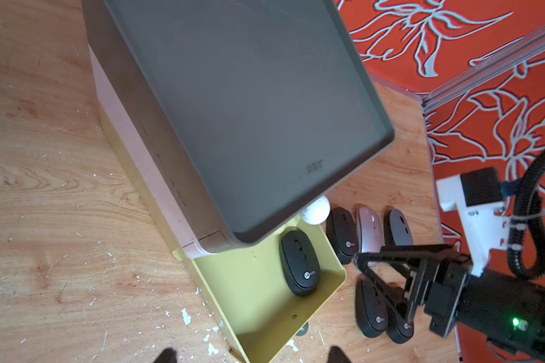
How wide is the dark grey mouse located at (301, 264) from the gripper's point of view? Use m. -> approximately 0.062 m
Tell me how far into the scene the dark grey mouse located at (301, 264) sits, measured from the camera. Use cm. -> approximately 40.2 cm
